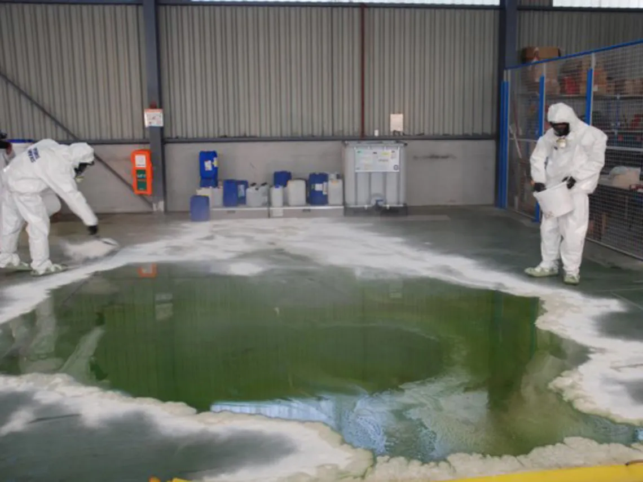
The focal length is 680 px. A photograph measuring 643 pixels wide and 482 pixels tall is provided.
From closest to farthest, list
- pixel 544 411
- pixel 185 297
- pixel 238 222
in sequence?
pixel 544 411
pixel 185 297
pixel 238 222

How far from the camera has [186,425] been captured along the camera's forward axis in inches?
165

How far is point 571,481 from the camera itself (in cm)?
340

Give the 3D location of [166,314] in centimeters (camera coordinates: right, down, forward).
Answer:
(-149, 71, 650)

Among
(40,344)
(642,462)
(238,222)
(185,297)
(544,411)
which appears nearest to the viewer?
(642,462)

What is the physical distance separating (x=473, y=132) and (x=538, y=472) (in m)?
10.3

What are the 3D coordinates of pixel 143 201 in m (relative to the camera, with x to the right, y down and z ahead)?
(-3.35, -0.74, 12.74)

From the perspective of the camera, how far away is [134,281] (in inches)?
304

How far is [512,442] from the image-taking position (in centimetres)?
395

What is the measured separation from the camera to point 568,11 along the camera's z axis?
1281 centimetres

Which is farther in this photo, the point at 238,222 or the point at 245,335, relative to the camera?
the point at 238,222

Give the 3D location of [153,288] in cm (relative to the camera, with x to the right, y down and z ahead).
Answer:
(-184, 52, 741)

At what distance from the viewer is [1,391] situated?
4.75 metres

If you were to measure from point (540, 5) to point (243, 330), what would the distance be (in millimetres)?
9752

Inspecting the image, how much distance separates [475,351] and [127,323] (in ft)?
10.3

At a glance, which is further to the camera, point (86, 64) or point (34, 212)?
point (86, 64)

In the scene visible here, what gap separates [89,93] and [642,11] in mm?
10596

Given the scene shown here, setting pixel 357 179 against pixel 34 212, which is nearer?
pixel 34 212

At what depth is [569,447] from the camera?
12.7 feet

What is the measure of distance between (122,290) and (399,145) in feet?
20.4

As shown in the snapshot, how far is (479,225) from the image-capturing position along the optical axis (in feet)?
35.8

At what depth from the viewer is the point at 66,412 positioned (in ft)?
14.4

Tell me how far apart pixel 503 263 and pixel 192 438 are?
5285 mm
